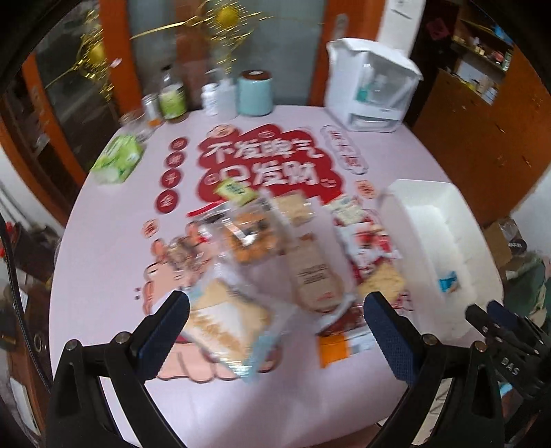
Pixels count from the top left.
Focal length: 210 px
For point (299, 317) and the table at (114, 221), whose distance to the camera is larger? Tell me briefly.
It's the table at (114, 221).
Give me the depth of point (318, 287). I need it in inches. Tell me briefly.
About 12.5 in from the camera.
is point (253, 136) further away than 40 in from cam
No
